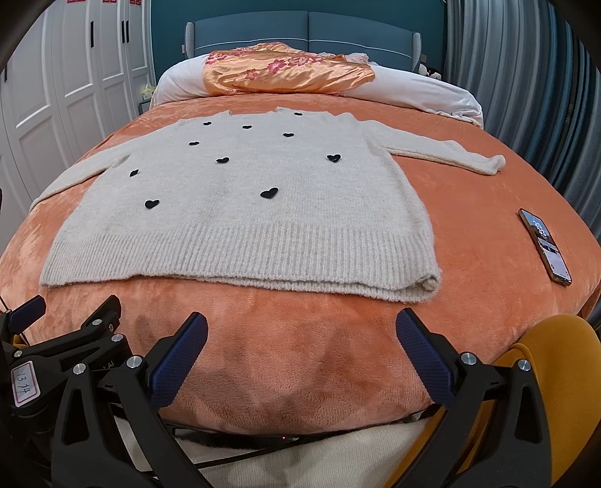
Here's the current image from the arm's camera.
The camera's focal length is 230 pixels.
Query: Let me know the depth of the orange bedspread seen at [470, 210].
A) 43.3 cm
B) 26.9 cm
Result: B)
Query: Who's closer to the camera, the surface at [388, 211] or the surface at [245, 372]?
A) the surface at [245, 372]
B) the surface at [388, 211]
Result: A)
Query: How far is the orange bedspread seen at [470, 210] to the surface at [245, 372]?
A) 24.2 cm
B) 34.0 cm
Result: B)
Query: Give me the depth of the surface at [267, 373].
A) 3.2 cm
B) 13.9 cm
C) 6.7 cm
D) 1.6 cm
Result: B)
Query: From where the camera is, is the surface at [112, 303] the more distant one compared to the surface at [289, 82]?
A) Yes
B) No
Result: B)
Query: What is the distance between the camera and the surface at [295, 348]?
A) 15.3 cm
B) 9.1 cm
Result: A)
